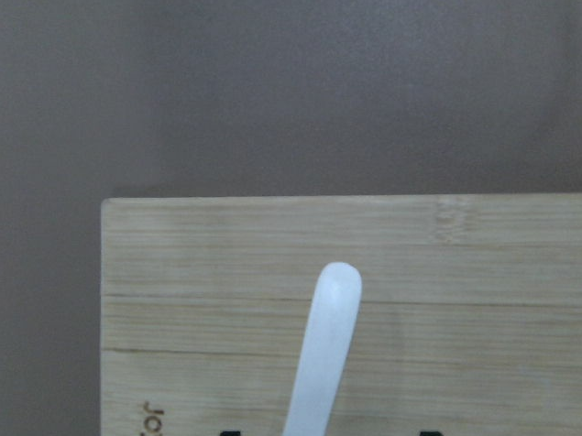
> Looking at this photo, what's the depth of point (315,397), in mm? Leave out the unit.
143
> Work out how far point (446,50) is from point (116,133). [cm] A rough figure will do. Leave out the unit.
15
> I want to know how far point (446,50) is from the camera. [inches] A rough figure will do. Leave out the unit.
7
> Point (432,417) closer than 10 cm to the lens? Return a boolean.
False
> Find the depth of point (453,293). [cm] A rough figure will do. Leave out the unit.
15
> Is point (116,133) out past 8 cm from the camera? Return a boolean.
True
